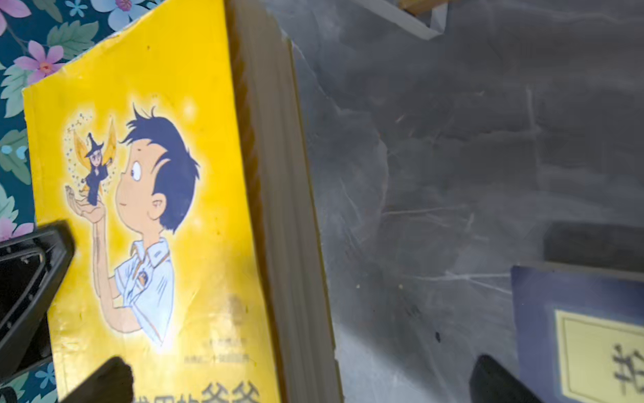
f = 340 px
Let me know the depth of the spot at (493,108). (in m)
That's 0.19 metres.
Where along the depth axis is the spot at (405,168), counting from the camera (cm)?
It's about 24 centimetres away.
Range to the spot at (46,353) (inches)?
Somewhere near 7 inches.
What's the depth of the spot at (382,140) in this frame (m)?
0.26 metres, roughly.
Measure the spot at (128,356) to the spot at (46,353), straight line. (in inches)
The distance is about 3 inches.
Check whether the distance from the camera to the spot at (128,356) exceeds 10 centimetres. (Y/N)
Y
